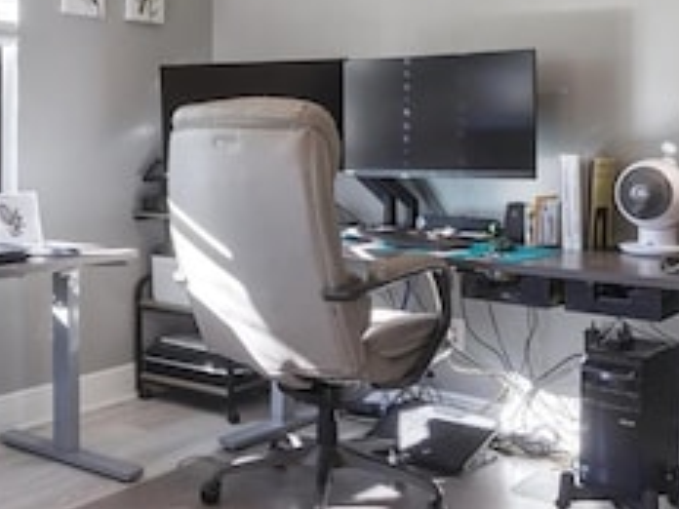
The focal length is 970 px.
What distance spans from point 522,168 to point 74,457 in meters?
1.77

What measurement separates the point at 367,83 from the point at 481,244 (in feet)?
2.49

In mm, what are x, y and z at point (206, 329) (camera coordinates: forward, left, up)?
(2912, 399, -215)

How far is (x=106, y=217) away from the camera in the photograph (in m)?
3.91

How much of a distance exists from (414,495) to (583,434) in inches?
20.6

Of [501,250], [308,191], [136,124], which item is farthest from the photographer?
[136,124]

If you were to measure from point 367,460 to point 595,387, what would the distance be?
2.22 feet

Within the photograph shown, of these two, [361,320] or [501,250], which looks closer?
[361,320]

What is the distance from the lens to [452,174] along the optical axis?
3.48 m

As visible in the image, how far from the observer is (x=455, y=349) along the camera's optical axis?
3.86m

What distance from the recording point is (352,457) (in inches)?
117

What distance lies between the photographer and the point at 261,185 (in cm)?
251

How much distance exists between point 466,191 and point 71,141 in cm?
153

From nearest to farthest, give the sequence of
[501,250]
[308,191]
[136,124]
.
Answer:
[308,191] < [501,250] < [136,124]

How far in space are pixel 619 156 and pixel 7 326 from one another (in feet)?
7.39

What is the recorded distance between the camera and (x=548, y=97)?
142 inches

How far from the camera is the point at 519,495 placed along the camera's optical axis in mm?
3177

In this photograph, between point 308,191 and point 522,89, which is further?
point 522,89

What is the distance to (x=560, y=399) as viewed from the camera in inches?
145

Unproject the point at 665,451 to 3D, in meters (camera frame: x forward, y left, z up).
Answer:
(2.98, -0.88, -0.52)

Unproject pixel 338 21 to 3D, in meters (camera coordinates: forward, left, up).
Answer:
(4.00, 0.01, 0.97)

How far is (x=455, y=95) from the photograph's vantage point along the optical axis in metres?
3.47
